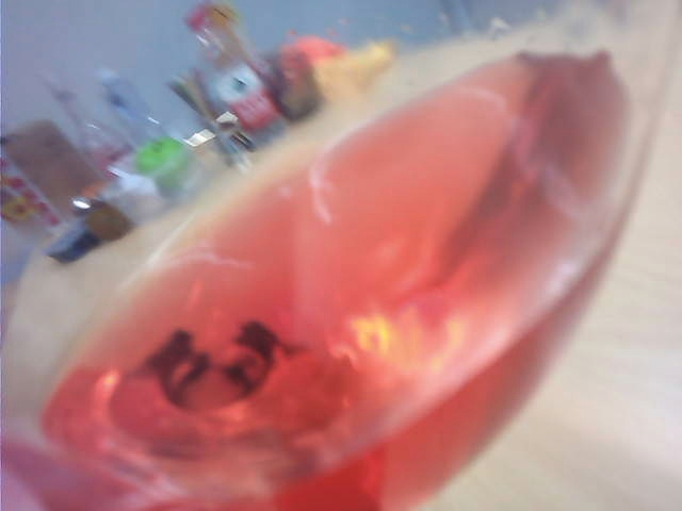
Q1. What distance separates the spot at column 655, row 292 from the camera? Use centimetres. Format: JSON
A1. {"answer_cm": 23.6}

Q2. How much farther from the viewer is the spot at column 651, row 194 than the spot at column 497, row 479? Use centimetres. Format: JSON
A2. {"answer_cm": 9.2}

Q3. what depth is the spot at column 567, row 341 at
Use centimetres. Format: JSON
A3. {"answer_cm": 23.7}

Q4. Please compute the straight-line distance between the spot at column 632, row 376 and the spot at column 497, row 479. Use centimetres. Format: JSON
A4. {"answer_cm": 7.3}

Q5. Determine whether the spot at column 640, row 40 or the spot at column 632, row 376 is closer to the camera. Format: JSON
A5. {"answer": "spot at column 632, row 376"}

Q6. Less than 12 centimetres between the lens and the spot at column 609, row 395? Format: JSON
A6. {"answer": false}

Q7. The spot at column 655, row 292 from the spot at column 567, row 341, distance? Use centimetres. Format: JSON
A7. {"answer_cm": 4.9}

